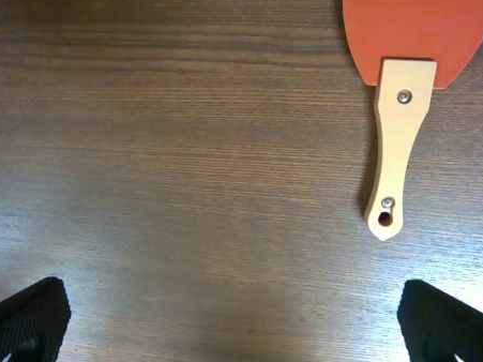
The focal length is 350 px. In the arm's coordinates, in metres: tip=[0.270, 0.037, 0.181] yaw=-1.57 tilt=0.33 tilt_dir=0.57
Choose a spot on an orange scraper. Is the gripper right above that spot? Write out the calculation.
Orange scraper: at (418, 18)
Going straight down, the gripper lands at: (274, 176)
Offset right in the image: about 0.094 m
Offset up in the image: about 0.115 m
Image right, in the arm's axes = (cos(yaw), sin(yaw)) = (cos(-1.57), sin(-1.57)) = (0.001, -1.000)
Image up, in the arm's axes = (-sin(yaw), cos(yaw)) = (1.000, 0.001)
Move = offset right * image right + offset up * image up = 0.094 * (0.001, -1.000) + 0.115 * (1.000, 0.001) = (0.115, -0.094) m
Target = tip + move = (0.270, 0.037) + (0.115, -0.094) = (0.385, -0.057) m
Length of the move = sqrt(0.115^2 + (-0.094)^2) = 0.149 m
Lined up (within 0.02 m)? 0.149 >= 0.02, so no
